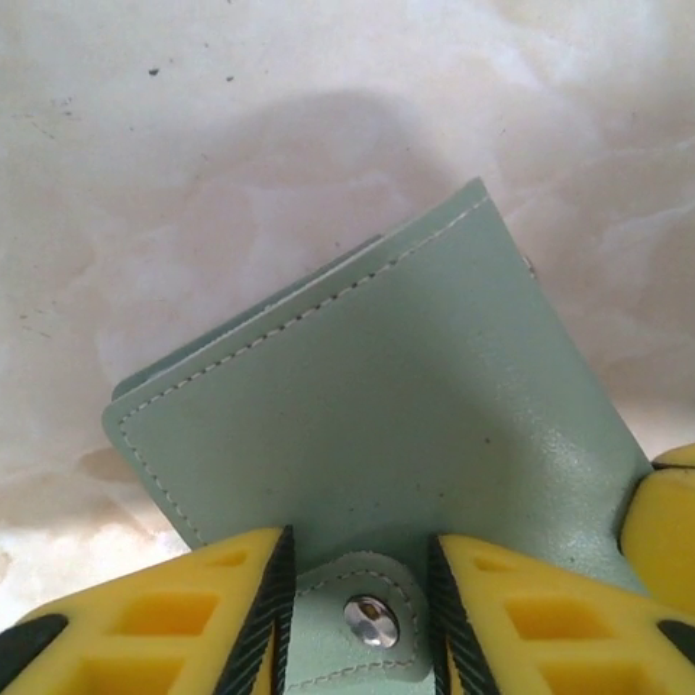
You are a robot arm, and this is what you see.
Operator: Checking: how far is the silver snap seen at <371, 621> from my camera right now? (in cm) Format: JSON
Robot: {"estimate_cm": 9.1}
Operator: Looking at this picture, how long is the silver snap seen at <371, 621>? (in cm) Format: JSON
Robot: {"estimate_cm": 1.0}
